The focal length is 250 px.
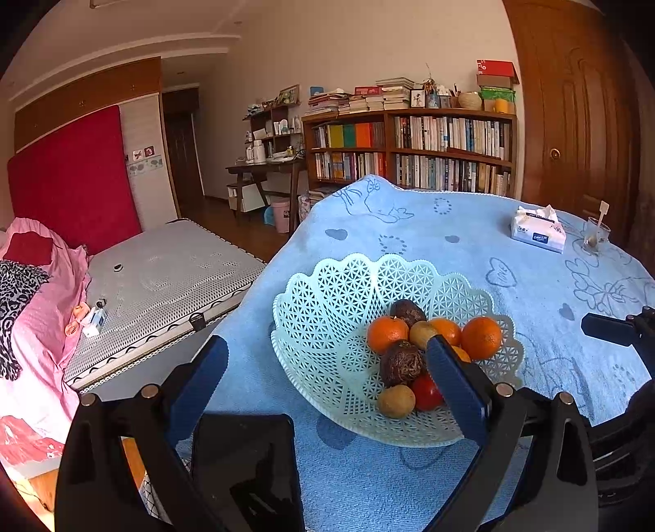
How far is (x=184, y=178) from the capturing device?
4508mm

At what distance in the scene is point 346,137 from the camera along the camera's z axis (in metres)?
1.759

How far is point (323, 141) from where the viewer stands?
1927mm

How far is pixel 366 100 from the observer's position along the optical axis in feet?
4.587

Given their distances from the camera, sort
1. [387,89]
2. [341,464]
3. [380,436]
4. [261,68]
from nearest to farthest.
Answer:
[380,436] → [341,464] → [387,89] → [261,68]

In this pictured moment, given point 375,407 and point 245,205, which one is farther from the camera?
point 245,205

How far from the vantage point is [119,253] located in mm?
1523

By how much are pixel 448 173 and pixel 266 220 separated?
2083mm

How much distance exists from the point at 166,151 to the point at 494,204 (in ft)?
12.169

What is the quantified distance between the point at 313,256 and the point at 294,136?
246.3 centimetres

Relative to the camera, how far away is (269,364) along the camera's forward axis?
200 millimetres

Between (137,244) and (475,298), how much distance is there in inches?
86.55

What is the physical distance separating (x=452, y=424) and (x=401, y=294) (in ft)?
0.535

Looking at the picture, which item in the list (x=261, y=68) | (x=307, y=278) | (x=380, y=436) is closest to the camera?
(x=380, y=436)

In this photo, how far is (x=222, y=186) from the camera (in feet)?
13.473

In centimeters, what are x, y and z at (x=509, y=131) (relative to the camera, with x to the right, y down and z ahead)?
(97.8, -72.9, 92.1)

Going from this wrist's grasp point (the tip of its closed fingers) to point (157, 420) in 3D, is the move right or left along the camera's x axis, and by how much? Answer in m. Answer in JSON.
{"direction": "left", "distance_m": 0.049}

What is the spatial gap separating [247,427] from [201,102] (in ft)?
17.975

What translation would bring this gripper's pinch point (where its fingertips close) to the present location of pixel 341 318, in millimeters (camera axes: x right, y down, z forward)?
(17, 16, 122)

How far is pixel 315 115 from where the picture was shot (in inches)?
68.25

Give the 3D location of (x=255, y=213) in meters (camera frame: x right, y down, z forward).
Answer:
(-0.911, -0.717, 3.178)

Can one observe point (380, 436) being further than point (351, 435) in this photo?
No

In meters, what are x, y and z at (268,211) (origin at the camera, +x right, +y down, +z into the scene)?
(-0.640, -0.649, 2.776)

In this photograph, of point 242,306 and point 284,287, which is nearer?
point 242,306

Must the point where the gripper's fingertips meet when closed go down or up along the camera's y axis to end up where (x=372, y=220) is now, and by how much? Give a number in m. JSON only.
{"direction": "up", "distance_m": 0.120}

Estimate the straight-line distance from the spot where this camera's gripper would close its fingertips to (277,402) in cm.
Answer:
9.3

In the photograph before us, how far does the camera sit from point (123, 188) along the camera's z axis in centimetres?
218.8
